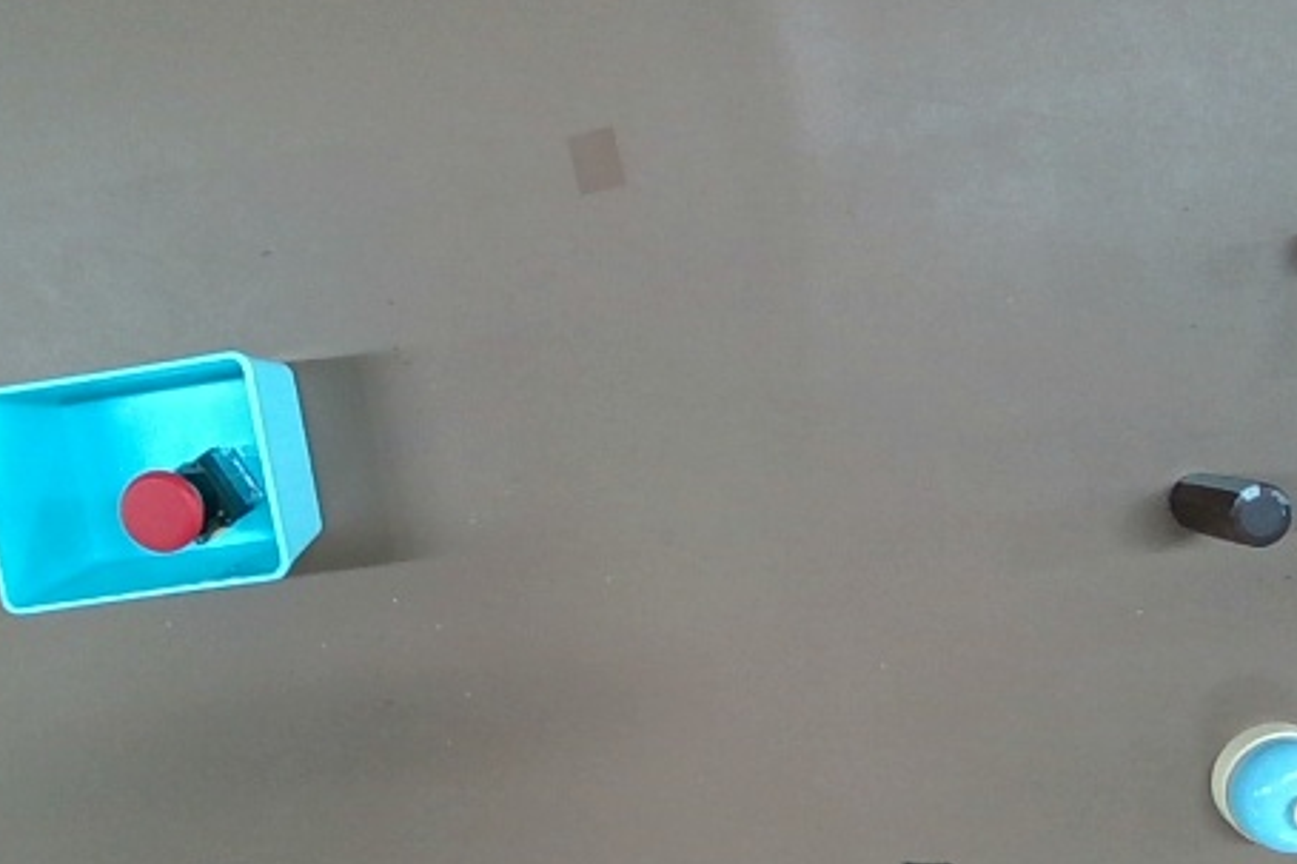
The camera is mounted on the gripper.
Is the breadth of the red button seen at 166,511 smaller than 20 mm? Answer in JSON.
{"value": false}
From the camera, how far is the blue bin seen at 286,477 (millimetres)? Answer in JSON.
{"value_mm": 539}
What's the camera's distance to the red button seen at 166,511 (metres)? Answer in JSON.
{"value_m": 0.508}
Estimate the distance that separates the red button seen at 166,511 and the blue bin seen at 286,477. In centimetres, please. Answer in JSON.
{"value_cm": 5.7}
